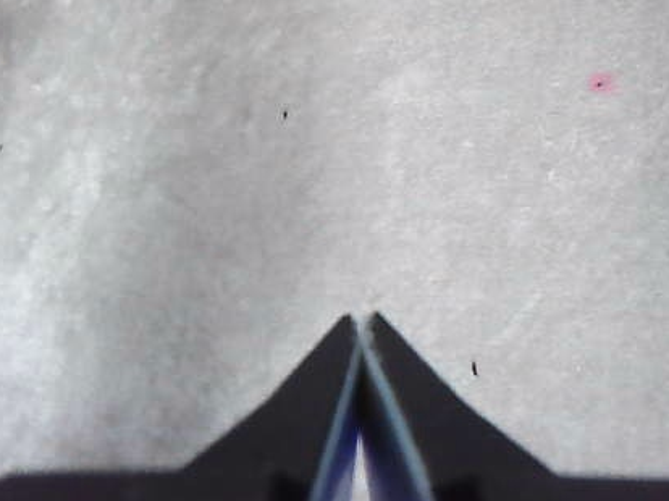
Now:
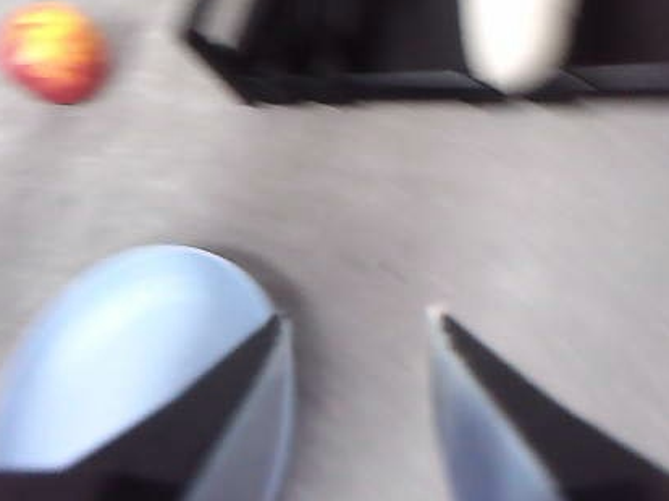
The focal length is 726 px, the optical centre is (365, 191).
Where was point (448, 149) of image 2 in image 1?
out of view
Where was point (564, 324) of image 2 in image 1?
[464, 124]
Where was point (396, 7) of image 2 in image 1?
out of view
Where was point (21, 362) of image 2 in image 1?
out of view
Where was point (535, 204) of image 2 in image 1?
[420, 13]
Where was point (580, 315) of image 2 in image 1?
[479, 112]
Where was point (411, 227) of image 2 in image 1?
[301, 67]
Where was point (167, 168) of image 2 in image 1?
[49, 70]
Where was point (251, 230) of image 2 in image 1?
[144, 110]
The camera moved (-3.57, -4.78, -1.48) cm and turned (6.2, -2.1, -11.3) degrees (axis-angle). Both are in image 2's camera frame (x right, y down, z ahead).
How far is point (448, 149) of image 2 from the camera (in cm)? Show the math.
Match in image 1: out of view, so can't triangulate
Depth by eye: about 42.1 cm
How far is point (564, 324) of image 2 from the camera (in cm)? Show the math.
Match in image 1: (464, 124)
Lens distortion: small
With the camera's turn undone = (464, 124) rotated by (-6.2, 2.1, 11.3) degrees = (494, 225)
Shift in y = 225 - 324 = -99 px
Pixels from centre = 225 - 191 = 34 px
Depth = (focal length * move down - pixels from centre * move ahead) / shift = (726 * (-4.78) - 34 * (-1.48)) / (-99) = (-3470.28 - (-50.32)) / (-99) = -3419.96 / (-99) = 34.5 cm
